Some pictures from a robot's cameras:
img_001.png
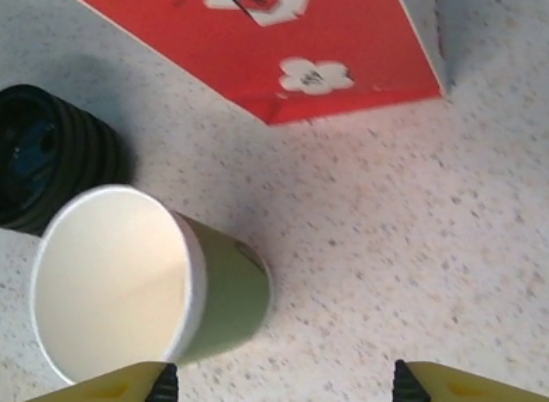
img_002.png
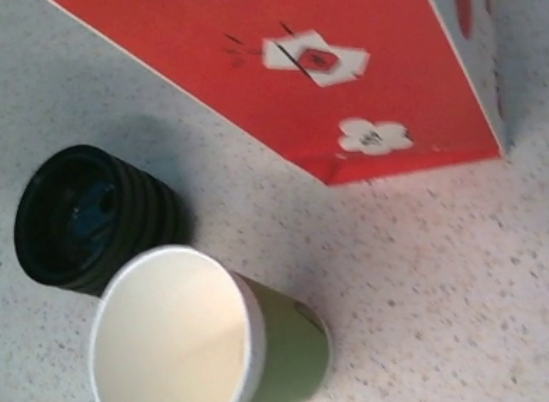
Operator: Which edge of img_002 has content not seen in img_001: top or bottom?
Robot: Top.
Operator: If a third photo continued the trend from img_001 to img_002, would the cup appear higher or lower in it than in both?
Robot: Lower.
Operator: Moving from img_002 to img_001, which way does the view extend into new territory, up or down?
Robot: Down.
